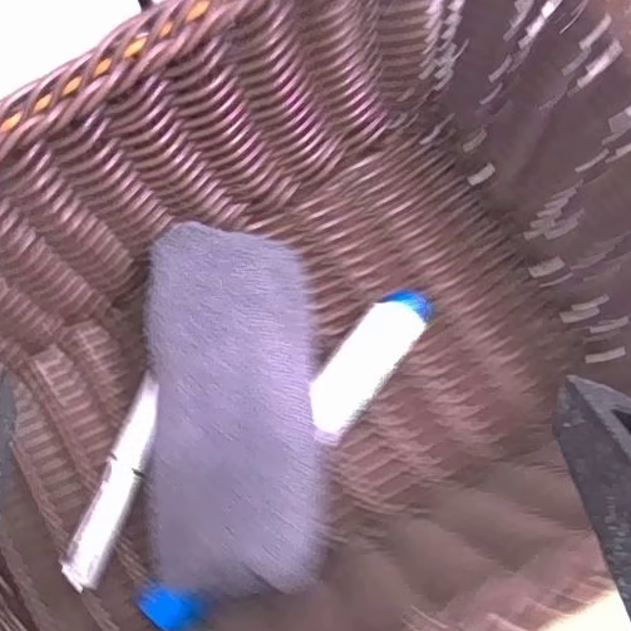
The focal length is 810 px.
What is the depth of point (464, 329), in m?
0.302
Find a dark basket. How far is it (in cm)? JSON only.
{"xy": [453, 124], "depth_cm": 29.9}
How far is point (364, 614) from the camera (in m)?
0.236
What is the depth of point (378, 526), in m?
0.293
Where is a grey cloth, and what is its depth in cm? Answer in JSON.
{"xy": [236, 478], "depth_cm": 28.9}
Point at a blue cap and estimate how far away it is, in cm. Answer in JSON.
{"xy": [174, 610], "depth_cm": 29.6}
